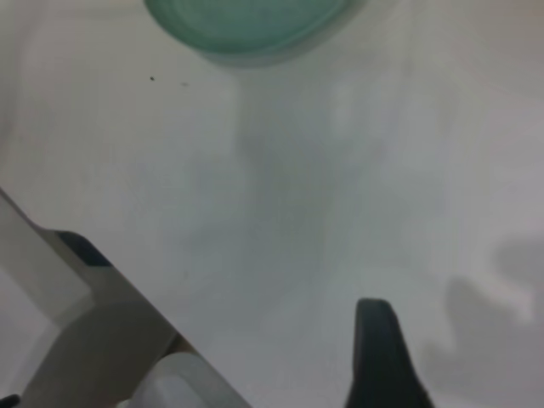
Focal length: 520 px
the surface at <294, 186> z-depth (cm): 34.6
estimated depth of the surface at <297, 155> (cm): 34.8
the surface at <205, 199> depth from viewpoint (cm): 37.2
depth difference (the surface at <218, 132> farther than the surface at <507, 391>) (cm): 9.6
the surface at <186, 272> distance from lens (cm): 37.1
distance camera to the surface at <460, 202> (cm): 30.2
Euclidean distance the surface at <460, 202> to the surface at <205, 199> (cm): 17.2
